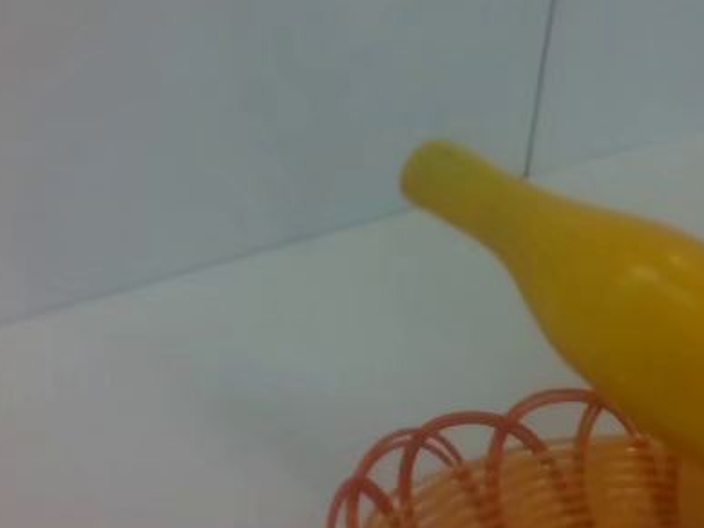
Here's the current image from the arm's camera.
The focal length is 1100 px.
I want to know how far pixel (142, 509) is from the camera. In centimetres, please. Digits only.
33.7
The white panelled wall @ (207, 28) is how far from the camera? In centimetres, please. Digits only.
45.5
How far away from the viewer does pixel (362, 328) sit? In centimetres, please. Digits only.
46.5
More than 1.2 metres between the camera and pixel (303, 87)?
No.
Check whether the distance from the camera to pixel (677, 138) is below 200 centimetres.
Yes.
